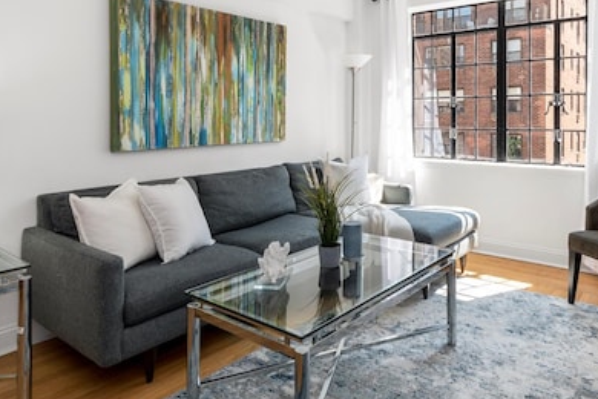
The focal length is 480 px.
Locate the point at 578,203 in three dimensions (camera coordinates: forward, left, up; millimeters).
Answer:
(3780, -2316, -35)

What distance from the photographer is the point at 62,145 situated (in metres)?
2.98

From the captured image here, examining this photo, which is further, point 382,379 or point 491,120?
point 491,120

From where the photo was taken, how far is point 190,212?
2.92 metres

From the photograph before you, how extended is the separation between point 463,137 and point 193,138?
2527 millimetres

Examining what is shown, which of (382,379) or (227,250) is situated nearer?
(382,379)

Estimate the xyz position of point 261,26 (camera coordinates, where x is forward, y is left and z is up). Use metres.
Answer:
(3.91, 0.30, 1.43)

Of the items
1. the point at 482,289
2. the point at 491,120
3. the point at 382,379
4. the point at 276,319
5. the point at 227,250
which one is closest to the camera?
the point at 276,319

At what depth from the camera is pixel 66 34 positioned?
2.90 metres

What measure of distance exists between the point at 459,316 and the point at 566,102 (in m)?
2.19

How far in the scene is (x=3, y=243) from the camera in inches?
110

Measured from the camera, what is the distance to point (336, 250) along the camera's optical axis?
93.6 inches

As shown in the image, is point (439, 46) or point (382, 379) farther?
point (439, 46)

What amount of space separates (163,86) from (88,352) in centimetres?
173

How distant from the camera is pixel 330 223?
2355 mm

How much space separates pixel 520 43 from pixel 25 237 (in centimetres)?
400

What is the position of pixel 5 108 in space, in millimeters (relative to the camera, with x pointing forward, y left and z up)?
(2726, 1553, 499)

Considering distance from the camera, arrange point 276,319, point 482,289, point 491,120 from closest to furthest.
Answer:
point 276,319, point 482,289, point 491,120

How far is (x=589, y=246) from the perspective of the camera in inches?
114

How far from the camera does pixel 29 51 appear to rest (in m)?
2.78

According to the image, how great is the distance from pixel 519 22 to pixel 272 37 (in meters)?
2.22

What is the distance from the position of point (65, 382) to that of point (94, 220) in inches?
30.2

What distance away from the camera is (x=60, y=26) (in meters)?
2.86
